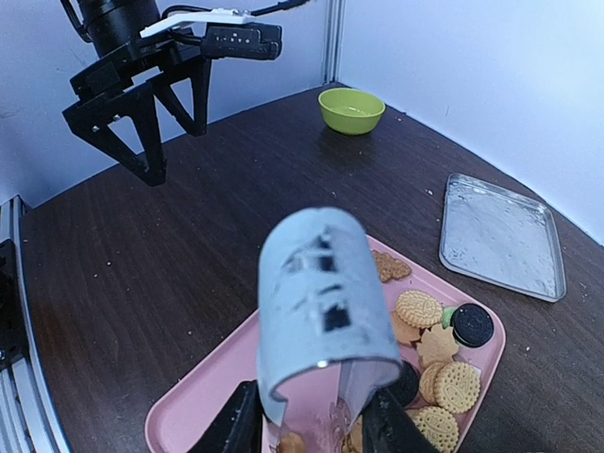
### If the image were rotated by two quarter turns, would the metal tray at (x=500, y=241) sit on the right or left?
left

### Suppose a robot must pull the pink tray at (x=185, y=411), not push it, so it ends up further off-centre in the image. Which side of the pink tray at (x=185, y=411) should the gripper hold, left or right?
left

